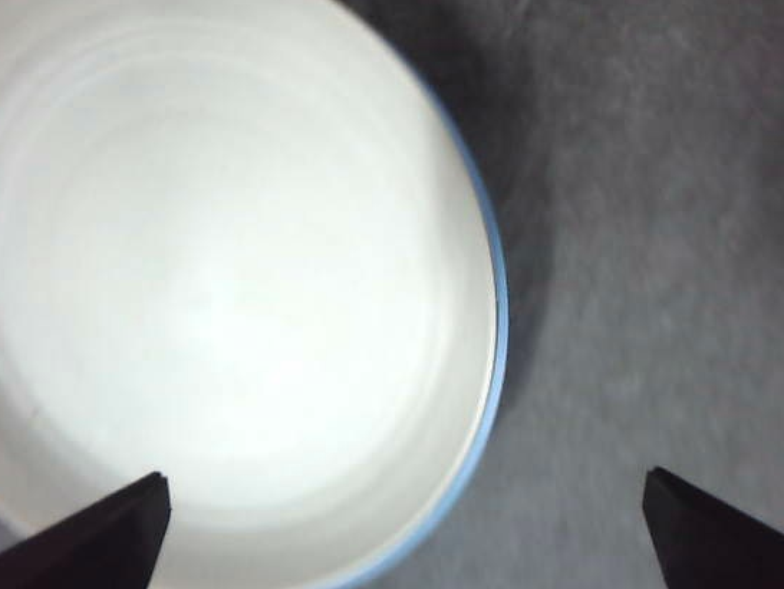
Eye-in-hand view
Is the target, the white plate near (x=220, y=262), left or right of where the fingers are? left
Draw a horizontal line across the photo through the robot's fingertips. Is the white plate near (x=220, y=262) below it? no
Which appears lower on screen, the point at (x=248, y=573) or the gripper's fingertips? the point at (x=248, y=573)
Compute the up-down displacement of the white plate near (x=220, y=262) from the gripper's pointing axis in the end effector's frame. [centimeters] 1.4 centimeters up
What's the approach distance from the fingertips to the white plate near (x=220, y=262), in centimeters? 11.7 centimeters
